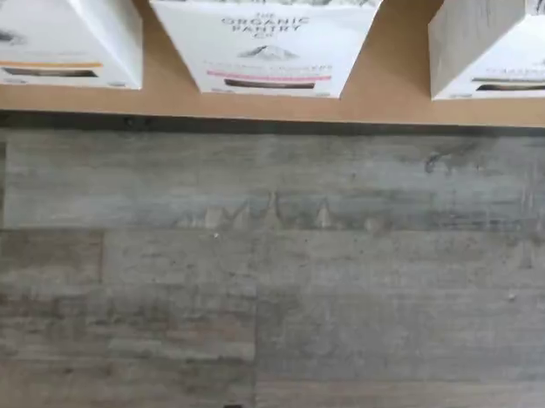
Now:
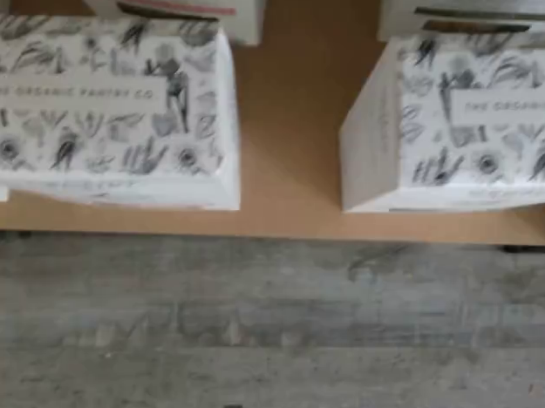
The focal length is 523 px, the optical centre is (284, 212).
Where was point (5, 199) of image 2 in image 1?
[139, 86]
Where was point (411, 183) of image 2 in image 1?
[534, 11]
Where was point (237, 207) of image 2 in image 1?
[338, 95]
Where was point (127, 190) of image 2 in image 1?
[285, 40]
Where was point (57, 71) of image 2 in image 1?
out of view
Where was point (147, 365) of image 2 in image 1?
[250, 245]
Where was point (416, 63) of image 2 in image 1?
out of view
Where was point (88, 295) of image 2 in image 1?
[197, 185]
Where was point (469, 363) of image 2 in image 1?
[534, 246]
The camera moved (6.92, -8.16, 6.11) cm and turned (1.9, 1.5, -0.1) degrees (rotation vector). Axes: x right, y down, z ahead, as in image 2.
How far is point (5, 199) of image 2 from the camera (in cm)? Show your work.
Match in image 1: (139, 86)
Lens distortion: small
With the camera's turn undone = (139, 86) rotated by (-1.9, -1.5, 0.1) degrees = (125, 103)
Parallax in x = 125 - 5 = 120 px
Pixels from centre = 125 - 284 = -159 px
Depth = (focal length * move right - pixels from centre * move ahead) / parallax = (523 * 6.92 - (-159) * 6.11) / 120 = (3619.16 - (-971.49)) / 120 = 4590.65 / 120 = 38.3 cm
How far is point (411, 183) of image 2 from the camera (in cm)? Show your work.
Match in image 1: (534, 11)
Lens distortion: small
With the camera's turn undone = (534, 11) rotated by (-1.9, -1.5, 0.1) degrees = (515, 33)
Parallax in y = 33 - 183 = -150 px
Pixels from centre = 33 - 212 = -179 px
Depth = (focal length * move down - pixels from centre * move ahead) / parallax = (523 * (-8.16) - (-179) * 6.11) / (-150) = (-4267.68 - (-1093.69)) / (-150) = -3173.99 / (-150) = 21.2 cm
